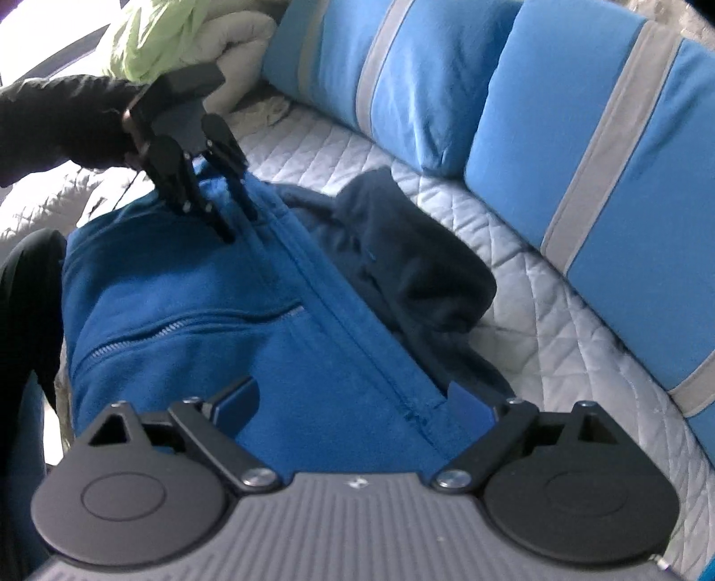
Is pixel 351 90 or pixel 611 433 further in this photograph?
pixel 351 90

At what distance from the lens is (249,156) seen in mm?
549

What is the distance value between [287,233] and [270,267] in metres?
0.044

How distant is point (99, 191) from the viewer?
0.630 m

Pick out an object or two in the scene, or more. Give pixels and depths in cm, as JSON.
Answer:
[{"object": "striped cushions", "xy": [595, 148], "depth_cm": 22.8}, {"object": "quilted sofa seat", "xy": [514, 250], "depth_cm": 36.0}]

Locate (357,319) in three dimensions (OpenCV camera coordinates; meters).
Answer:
(0.001, 0.011, 0.266)

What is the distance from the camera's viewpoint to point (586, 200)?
253 millimetres

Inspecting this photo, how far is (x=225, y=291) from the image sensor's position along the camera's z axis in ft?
0.906

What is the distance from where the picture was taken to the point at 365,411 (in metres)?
0.218

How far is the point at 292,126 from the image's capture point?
2.008ft

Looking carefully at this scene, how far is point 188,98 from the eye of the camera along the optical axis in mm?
245

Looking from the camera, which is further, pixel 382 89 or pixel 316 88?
pixel 316 88

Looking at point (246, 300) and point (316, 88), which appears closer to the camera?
point (246, 300)

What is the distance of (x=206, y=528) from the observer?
0.138 ft

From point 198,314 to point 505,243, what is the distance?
33.7 cm

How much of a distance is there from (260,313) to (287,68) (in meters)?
0.553

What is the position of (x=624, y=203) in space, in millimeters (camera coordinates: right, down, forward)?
(242, -93, 220)

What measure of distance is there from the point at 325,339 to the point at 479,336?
14.4cm
